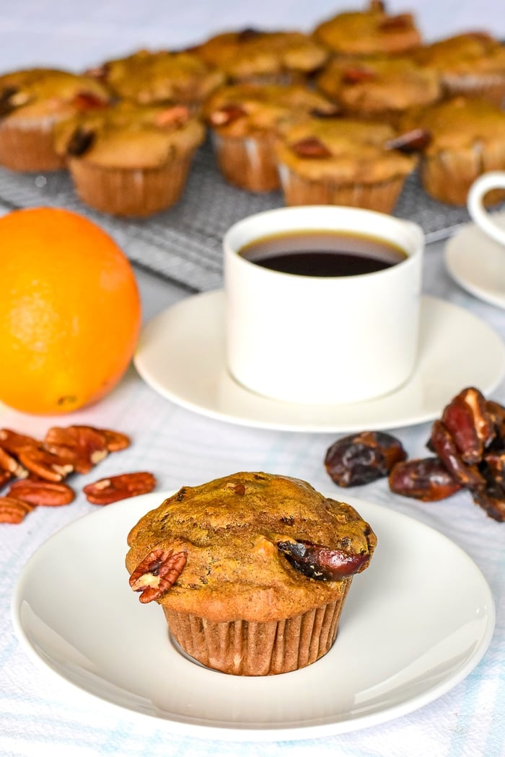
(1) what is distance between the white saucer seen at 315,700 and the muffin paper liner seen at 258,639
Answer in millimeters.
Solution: 26 mm
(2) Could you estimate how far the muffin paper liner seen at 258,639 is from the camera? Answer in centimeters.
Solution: 47.2 cm
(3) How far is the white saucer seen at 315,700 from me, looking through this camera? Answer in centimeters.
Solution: 46.2 cm
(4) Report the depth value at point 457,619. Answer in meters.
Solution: 0.482 m
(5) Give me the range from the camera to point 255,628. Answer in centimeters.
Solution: 46.9 cm
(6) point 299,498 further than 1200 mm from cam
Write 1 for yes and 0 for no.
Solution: 0
